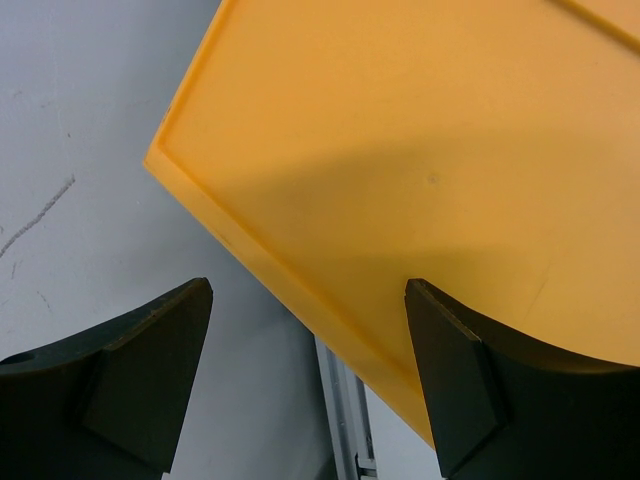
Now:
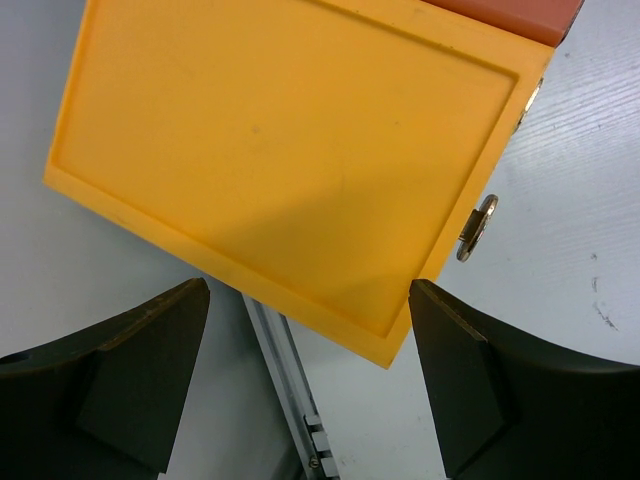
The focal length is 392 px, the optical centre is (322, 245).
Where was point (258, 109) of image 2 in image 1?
[423, 152]
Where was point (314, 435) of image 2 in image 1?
[363, 477]
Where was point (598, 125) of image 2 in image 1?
out of view
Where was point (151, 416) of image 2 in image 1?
on the gripper
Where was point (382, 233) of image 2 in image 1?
hidden
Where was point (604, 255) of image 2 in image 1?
out of view
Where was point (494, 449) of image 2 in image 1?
on the gripper
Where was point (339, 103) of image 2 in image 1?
[550, 168]
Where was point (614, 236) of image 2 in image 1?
out of view
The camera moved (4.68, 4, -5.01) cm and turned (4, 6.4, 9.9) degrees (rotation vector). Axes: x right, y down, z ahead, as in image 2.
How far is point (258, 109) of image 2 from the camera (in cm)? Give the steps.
Match in image 1: (423, 152)
Lens distortion: small
Without the rotation = (423, 152) rotated by (-4, -6.4, -9.9) degrees = (362, 170)
Parallax in x = 362 - 258 = 104 px
Pixels from centre = 362 - 322 = 40 px
Depth = (focal length * move right - pixels from centre * move ahead) / parallax = (392 * 4.68 - 40 * (-5.01)) / 104 = (1834.56 - (-200.4)) / 104 = 2034.96 / 104 = 19.6 cm
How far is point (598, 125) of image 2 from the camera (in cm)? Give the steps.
Match in image 1: out of view, so can't triangulate
Depth by eye ≈ 28.2 cm
